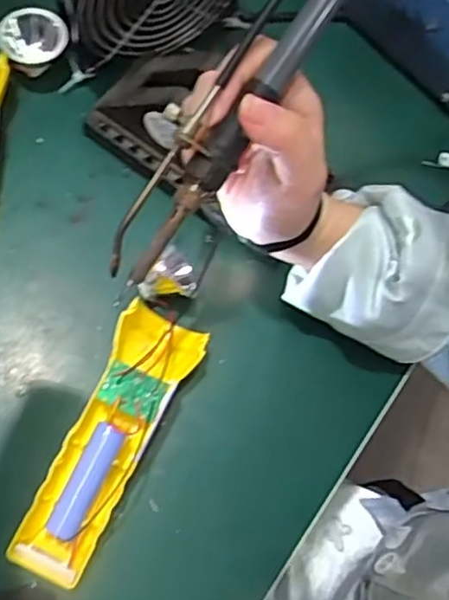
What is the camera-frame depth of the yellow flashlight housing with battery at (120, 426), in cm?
37.5
